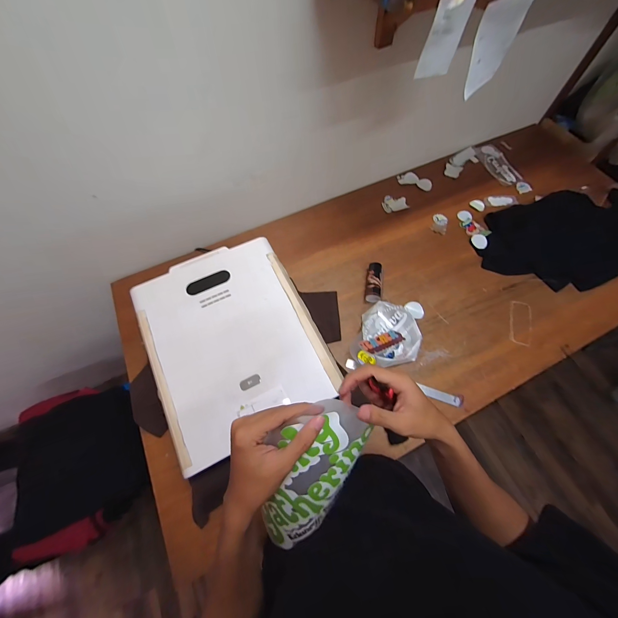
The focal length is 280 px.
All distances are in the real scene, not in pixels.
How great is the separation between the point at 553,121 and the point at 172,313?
1.792 m

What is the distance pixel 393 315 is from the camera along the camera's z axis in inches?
34.42

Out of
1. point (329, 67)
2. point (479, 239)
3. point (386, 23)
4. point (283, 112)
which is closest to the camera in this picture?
point (386, 23)

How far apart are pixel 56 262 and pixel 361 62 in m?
1.715

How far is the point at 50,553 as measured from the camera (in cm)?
86.8

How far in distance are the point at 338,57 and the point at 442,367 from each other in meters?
0.933

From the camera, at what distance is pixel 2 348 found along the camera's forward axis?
137.8 centimetres

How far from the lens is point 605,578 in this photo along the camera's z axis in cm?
26.2

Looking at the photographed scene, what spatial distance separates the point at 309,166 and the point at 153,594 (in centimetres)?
190.8

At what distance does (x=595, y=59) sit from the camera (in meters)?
1.109

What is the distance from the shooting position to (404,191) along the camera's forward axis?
1.134 meters

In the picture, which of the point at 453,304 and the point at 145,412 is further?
the point at 453,304

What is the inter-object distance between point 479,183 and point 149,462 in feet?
5.023

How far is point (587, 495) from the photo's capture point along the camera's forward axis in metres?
1.413

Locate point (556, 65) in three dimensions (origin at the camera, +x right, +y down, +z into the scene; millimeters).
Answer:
(1009, -993, 1125)

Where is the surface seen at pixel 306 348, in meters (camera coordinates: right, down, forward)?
(-0.005, 0.098, 0.688)

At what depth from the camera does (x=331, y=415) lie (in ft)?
1.019

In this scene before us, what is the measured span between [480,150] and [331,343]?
3.729 ft

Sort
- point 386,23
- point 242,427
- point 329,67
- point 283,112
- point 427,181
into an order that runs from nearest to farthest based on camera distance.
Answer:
1. point 242,427
2. point 386,23
3. point 329,67
4. point 283,112
5. point 427,181

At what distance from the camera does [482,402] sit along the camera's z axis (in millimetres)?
805

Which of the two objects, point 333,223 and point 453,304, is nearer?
point 453,304

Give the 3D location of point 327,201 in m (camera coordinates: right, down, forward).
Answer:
(0.074, -0.436, 1.118)

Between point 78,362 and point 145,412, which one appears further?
point 78,362
